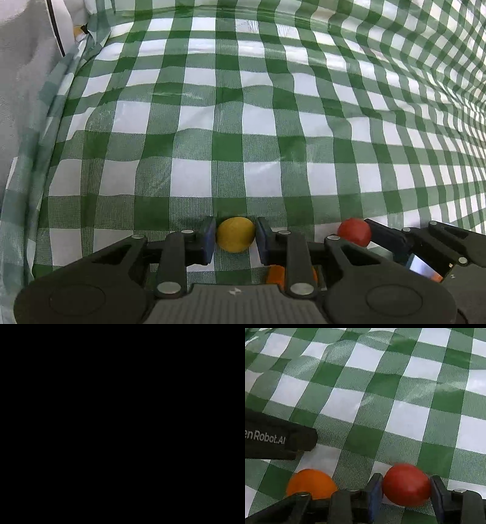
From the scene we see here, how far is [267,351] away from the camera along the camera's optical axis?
10.17 inches

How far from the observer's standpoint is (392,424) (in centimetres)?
19.6

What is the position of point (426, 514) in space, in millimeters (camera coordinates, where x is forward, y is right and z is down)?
(156, 44, 66)

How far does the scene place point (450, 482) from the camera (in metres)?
0.17

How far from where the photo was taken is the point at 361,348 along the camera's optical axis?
0.24m

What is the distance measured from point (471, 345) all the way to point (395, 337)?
0.09 meters

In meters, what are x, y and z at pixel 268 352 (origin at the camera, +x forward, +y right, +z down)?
(0.257, -0.124, -0.089)

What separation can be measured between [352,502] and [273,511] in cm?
3.5

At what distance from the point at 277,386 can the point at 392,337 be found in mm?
137

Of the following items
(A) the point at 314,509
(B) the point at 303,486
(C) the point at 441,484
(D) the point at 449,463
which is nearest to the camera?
(A) the point at 314,509

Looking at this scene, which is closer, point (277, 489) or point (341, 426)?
point (277, 489)

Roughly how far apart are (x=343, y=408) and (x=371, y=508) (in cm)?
12.6

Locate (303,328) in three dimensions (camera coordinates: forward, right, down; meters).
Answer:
(0.272, -0.085, -0.124)

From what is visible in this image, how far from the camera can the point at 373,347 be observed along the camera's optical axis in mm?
239

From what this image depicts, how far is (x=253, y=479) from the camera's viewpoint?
0.18 meters

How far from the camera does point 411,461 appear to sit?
17.9 centimetres

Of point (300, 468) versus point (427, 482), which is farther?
point (300, 468)

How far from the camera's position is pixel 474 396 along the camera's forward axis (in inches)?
7.65

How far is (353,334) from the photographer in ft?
0.84

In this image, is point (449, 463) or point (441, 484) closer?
point (441, 484)

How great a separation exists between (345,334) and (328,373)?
0.06 metres

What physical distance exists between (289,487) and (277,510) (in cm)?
7.7

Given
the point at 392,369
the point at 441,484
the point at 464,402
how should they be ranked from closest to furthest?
the point at 441,484 → the point at 464,402 → the point at 392,369
